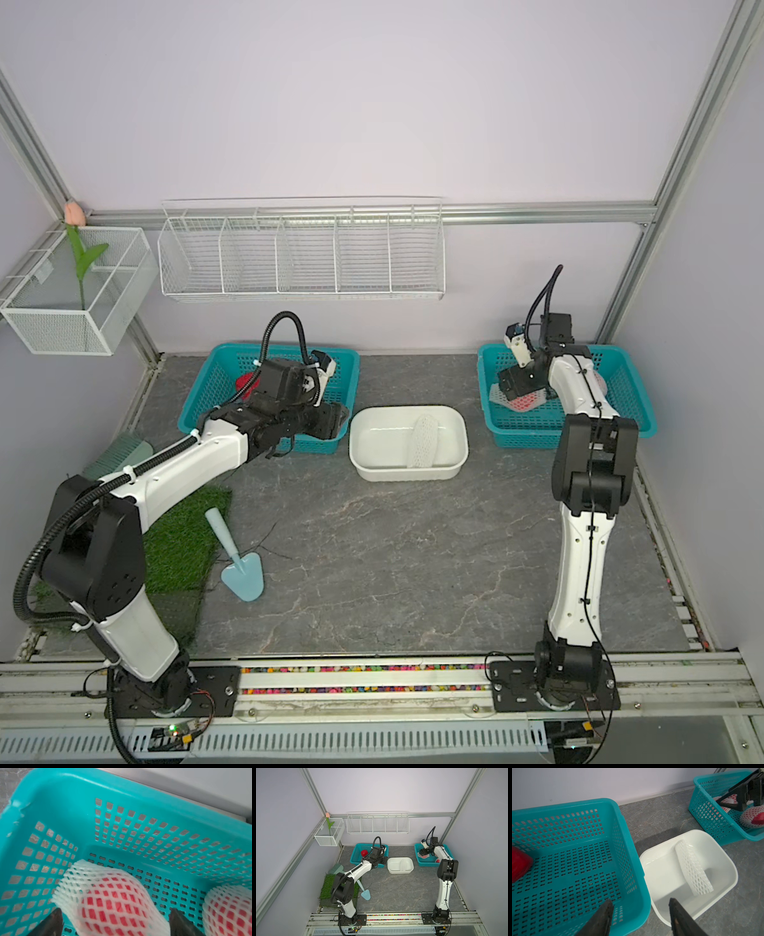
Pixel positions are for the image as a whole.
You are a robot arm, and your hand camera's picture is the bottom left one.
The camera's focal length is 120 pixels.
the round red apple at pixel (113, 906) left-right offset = left: 0.2 centimeters
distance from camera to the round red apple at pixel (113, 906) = 10.6 centimeters
